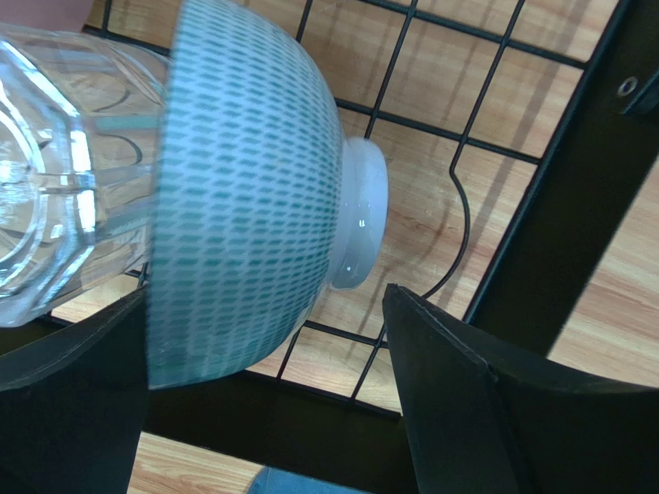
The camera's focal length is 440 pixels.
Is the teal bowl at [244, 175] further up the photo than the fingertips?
yes
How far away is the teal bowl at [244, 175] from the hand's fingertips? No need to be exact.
0.06 m
